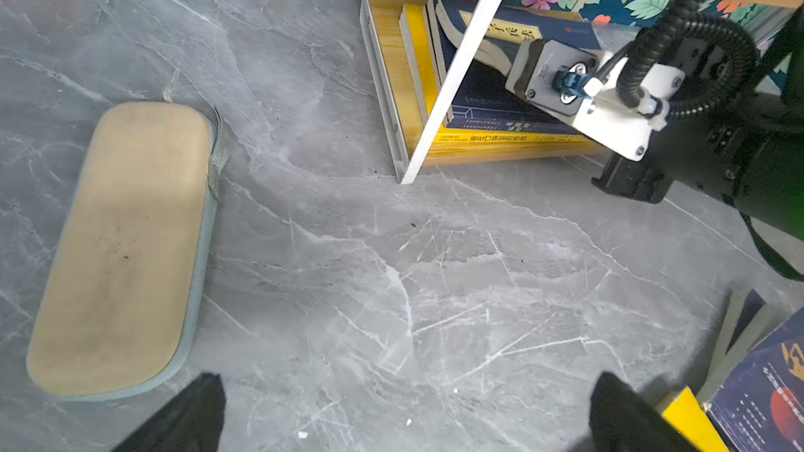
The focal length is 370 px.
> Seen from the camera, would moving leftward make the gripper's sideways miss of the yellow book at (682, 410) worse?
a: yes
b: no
a
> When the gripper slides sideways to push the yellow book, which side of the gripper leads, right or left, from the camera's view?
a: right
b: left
a
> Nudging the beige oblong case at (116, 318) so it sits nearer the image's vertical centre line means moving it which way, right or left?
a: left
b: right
b
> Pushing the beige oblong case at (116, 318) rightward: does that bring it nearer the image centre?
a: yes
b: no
a
